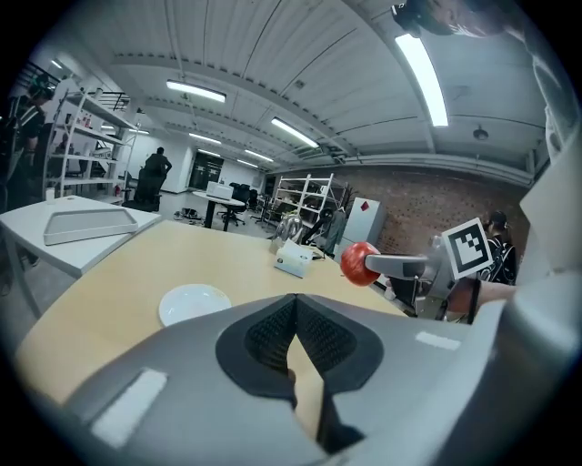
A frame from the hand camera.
(1) What's nearer the camera in this picture, pixel (x=321, y=118) or the apple at (x=359, y=263)? Answer in JSON.
Solution: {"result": "apple at (x=359, y=263)"}
(2) Give me the range from the camera to the plate at (x=195, y=303). Give it in centimeters. Answer in JSON.
Solution: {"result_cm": 24}
(3) Am I right that pixel (x=394, y=123) is closer to the camera than pixel (x=286, y=261), or not? Answer in JSON.
Solution: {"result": false}
(4) which one is more distant pixel (x=235, y=172) or pixel (x=366, y=216)
Answer in JSON.
Solution: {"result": "pixel (x=235, y=172)"}
(5) Depth of pixel (x=209, y=166) from the viewer? Give it in centimeters. Answer in JSON.
Solution: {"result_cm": 485}
(6) What's the camera's distance to pixel (x=226, y=146)? Give it in centimeters. Answer in JSON.
Solution: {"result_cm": 458}
